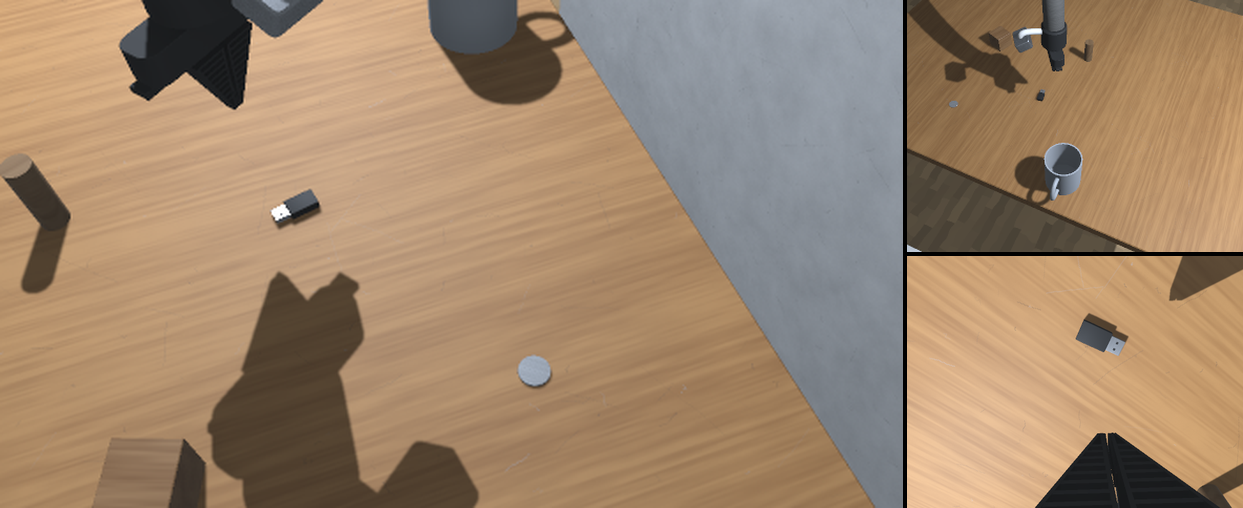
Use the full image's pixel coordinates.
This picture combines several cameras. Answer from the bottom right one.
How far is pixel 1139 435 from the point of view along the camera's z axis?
0.233 m

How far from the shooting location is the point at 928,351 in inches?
8.40

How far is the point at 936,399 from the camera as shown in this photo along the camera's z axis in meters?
0.227

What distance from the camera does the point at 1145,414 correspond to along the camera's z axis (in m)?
0.226

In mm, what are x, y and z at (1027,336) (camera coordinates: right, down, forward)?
(-37, -35, 207)

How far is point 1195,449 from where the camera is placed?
236 millimetres

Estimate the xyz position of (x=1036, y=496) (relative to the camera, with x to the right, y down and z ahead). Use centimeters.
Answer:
(-4.0, 11.9, 25.9)

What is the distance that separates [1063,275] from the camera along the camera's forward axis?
19.2 cm

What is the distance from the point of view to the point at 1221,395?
218mm

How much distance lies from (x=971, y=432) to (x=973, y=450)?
19 mm

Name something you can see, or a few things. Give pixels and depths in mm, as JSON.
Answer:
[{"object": "USB stick", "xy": [1099, 338], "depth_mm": 198}]

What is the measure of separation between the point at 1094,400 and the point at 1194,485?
141 mm

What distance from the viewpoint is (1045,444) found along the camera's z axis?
23.8 centimetres
